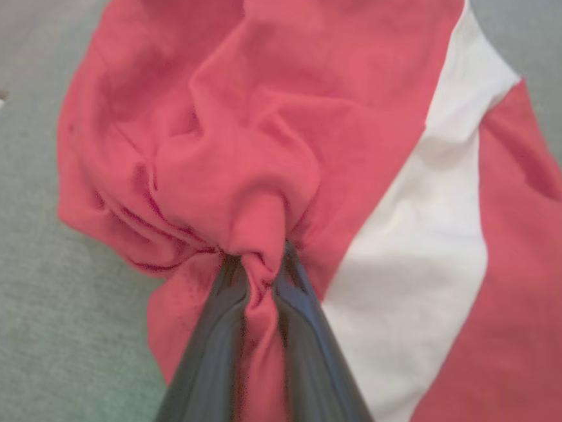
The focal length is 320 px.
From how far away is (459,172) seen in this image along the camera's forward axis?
131 millimetres

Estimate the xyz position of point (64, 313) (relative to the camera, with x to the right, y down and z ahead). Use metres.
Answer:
(-0.082, 0.039, 0.112)

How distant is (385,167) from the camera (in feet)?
0.393

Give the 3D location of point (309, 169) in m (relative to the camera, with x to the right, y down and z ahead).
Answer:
(0.010, -0.015, 0.115)

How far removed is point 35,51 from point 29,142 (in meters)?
0.723

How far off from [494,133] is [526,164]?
0.063ft

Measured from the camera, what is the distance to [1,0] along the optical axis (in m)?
0.704

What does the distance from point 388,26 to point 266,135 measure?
0.288ft

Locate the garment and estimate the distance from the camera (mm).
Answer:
(247, 106), 125 mm

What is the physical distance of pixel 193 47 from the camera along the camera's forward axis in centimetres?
13.3

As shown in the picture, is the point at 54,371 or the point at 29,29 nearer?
the point at 54,371

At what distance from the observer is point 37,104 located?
157 mm

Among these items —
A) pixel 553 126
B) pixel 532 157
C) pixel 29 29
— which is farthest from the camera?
pixel 29 29

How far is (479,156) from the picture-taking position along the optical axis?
0.447 ft

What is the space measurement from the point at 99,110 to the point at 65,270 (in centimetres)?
6.4

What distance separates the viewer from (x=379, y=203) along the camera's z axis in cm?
11.6

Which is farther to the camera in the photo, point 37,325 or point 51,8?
point 51,8

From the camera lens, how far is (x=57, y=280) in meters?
0.117
